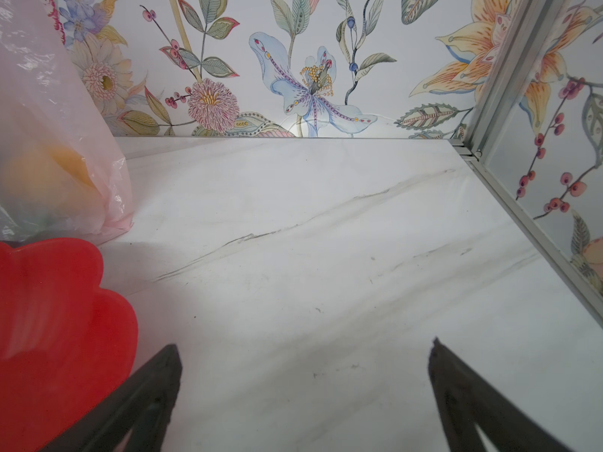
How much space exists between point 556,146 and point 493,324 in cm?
26.6

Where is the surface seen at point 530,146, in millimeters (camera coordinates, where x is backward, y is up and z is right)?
(-351, 105, 324)

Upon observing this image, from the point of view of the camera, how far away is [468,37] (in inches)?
14.32

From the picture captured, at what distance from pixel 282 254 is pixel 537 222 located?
35.1cm

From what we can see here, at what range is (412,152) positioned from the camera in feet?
1.25

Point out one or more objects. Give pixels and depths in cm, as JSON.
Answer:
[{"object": "empty red flower-shaped plate", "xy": [28, 313], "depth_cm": 18.7}, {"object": "blurred yellow-orange fruit", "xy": [43, 168], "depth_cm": 24.2}]

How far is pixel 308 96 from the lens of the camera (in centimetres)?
43.5

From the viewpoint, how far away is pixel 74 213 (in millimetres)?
236

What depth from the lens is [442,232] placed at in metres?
0.26

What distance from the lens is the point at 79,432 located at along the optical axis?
0.200ft

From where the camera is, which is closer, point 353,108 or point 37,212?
point 37,212

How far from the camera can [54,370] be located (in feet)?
0.57

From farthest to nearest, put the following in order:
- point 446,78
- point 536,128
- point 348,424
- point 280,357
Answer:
point 446,78
point 536,128
point 280,357
point 348,424

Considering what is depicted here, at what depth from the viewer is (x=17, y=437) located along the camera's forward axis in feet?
0.49

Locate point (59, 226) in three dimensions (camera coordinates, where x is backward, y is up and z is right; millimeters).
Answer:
(-223, 0, -212)

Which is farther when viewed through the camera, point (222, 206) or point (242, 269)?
point (222, 206)

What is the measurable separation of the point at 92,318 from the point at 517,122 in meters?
0.55

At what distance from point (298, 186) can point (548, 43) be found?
375 millimetres
